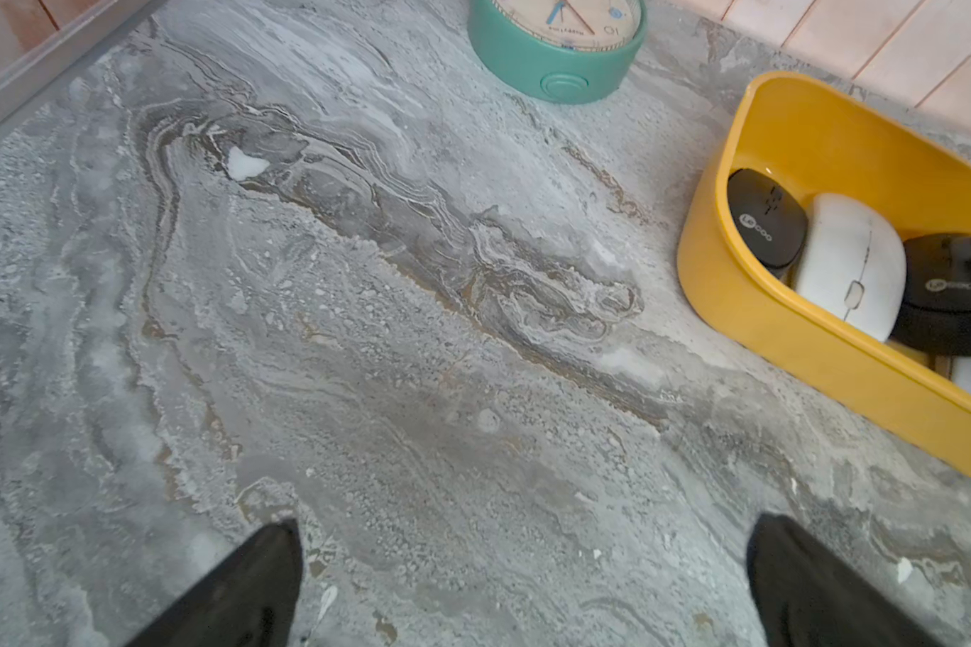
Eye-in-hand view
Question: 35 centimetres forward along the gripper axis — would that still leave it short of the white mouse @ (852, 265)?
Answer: no

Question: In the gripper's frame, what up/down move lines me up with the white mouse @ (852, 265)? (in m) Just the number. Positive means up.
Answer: -0.034

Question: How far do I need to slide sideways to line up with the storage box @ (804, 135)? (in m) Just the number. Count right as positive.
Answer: 0.182

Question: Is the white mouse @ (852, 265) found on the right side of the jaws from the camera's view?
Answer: yes

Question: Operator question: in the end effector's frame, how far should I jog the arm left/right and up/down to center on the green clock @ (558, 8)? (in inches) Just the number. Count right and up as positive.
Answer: (0.9, 3.4)

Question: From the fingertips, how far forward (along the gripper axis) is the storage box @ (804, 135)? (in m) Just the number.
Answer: 0.251

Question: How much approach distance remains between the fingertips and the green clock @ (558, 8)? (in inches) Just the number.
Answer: 11.8

